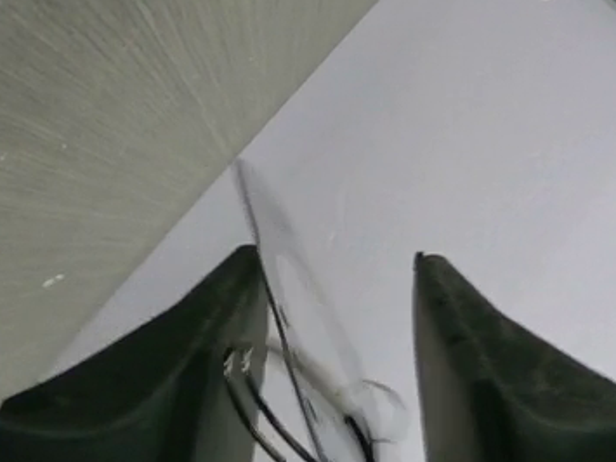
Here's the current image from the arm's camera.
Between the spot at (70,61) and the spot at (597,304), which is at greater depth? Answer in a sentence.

The spot at (597,304), it's more distant.

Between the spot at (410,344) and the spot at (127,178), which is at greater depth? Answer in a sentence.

The spot at (410,344), it's more distant.

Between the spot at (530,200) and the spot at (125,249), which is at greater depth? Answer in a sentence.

The spot at (530,200), it's more distant.

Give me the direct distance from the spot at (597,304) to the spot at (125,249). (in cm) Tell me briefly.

Straight line: 50.5 cm.

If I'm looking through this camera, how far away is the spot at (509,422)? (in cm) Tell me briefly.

6.8 cm from the camera.

